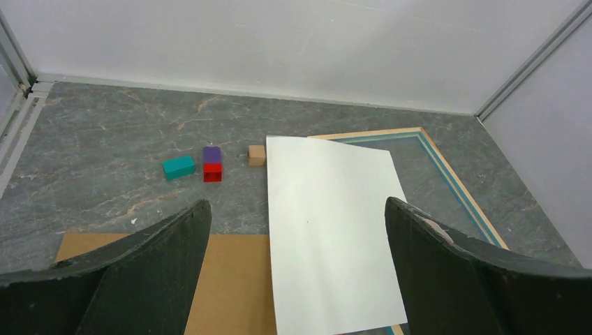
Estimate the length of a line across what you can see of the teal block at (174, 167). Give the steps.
Real size: about 5.1 cm
Opposite edges: (164, 171), (193, 163)
Size in the image = sqrt((193 - 164)^2 + (171 - 163)^2) = 30 px
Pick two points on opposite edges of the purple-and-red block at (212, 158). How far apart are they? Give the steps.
Real size: about 6.5 cm
Opposite edges: (212, 146), (212, 181)
Size in the image = 181 - 146 = 35 px
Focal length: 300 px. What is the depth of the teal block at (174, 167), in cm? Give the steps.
Distance from the camera = focal length * real size / size in the image = 300 * 5.1 / 30 = 51.0 cm
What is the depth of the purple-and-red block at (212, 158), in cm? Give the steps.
Distance from the camera = focal length * real size / size in the image = 300 * 6.5 / 35 = 55.7 cm
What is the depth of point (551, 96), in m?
0.773
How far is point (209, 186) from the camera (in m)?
0.549
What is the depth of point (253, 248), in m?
0.499
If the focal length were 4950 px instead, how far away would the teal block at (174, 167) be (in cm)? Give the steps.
Distance from the camera = focal length * real size / size in the image = 4950 * 5.1 / 30 = 841.5 cm
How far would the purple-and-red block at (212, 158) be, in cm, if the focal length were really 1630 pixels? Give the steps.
Distance from the camera = focal length * real size / size in the image = 1630 * 6.5 / 35 = 302.7 cm
